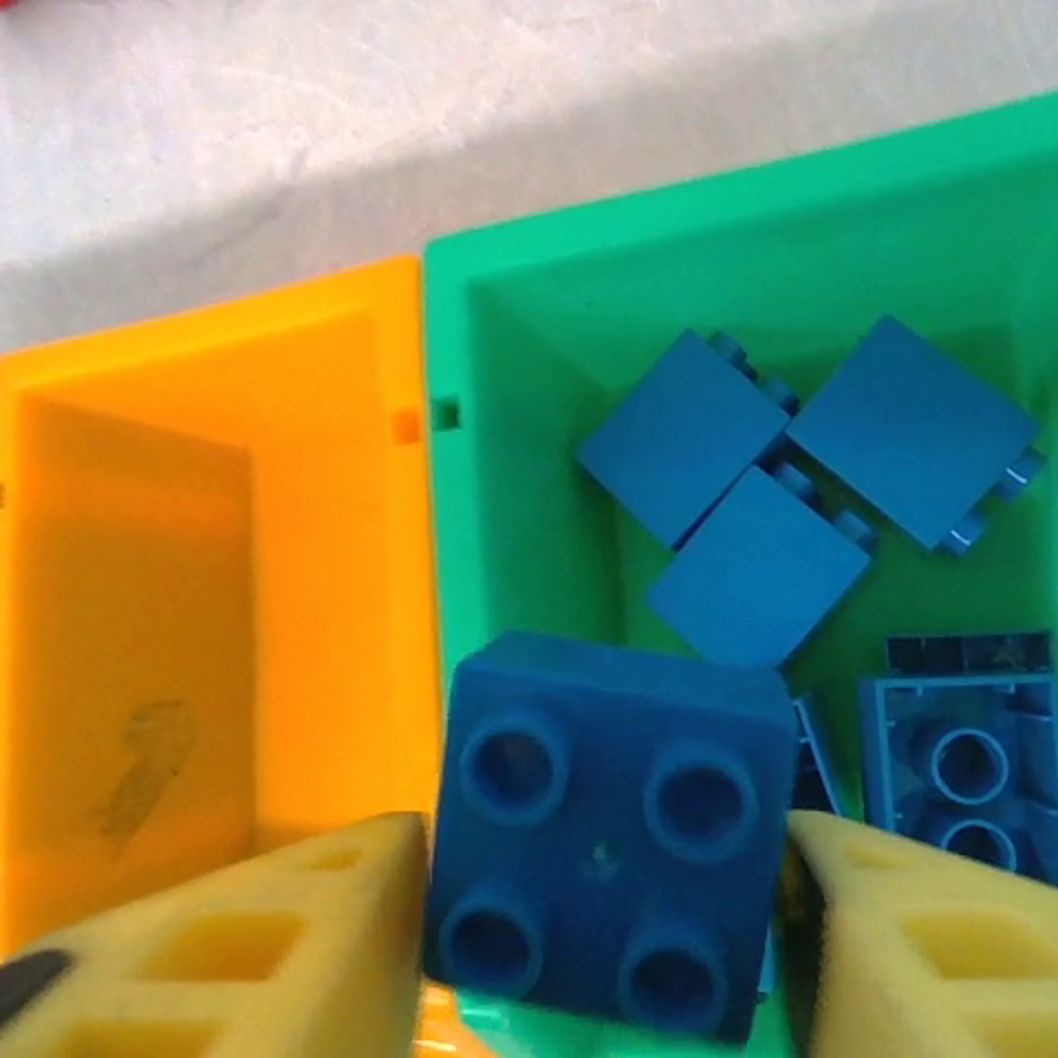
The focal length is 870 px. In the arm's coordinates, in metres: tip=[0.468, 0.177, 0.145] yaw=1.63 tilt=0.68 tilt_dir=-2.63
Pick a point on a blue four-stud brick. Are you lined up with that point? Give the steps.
Blue four-stud brick: at (609, 838)
Going straight down, the gripper lands at: (600, 858)
Error right in the picture ≈ 0.006 m
Error up in the picture ≈ 0.006 m
Picture right, in the arm's axes = (cos(yaw), sin(yaw)) = (cos(1.63), sin(1.63)) = (-0.059, 0.998)
Picture up, in the arm's axes = (-sin(yaw), cos(yaw)) = (-0.998, -0.059)
Move = error right * picture right + error up * picture up = 0.006 * (-0.059, 0.998) + 0.006 * (-0.998, -0.059) = (-0.006, 0.006) m
Goal = tip + move = (0.468, 0.177) + (-0.006, 0.006) = (0.462, 0.183) m
Distance to move = sqrt((-0.006)^2 + 0.006^2) = 0.008 m
Lined up (within 0.02 m)? 0.008 < 0.02, so yes
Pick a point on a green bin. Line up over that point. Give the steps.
Green bin: at (774, 188)
Going straight down, the gripper lands at: (600, 858)
Error right in the picture ≈ 0.017 m
Error up in the picture ≈ 0.098 m
Picture right, in the arm's axes = (cos(yaw), sin(yaw)) = (cos(1.63), sin(1.63)) = (-0.059, 0.998)
Picture up, in the arm's axes = (-sin(yaw), cos(yaw)) = (-0.998, -0.059)
Move = error right * picture right + error up * picture up = 0.017 * (-0.059, 0.998) + 0.098 * (-0.998, -0.059) = (-0.099, 0.011) m
Goal = tip + move = (0.468, 0.177) + (-0.099, 0.011) = (0.369, 0.188) m
Distance to move = sqrt((-0.099)^2 + 0.011^2) = 0.100 m
Lined up to begin with (within 0.02 m)? 0.100 >= 0.02, so no
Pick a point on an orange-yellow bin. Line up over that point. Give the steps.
Orange-yellow bin: at (179, 574)
Going straight down, the gripper lands at: (600, 858)
Error right in the picture ≈ -0.160 m
Error up in the picture ≈ 0.047 m
Picture right, in the arm's axes = (cos(yaw), sin(yaw)) = (cos(1.63), sin(1.63)) = (-0.059, 0.998)
Picture up, in the arm's axes = (-sin(yaw), cos(yaw)) = (-0.998, -0.059)
Move = error right * picture right + error up * picture up = -0.160 * (-0.059, 0.998) + 0.047 * (-0.998, -0.059) = (-0.037, -0.162) m
Goal = tip + move = (0.468, 0.177) + (-0.037, -0.162) = (0.431, 0.015) m
Distance to move = sqrt((-0.037)^2 + (-0.162)^2) = 0.166 m
Lined up to begin with (within 0.02 m)? 0.166 >= 0.02, so no
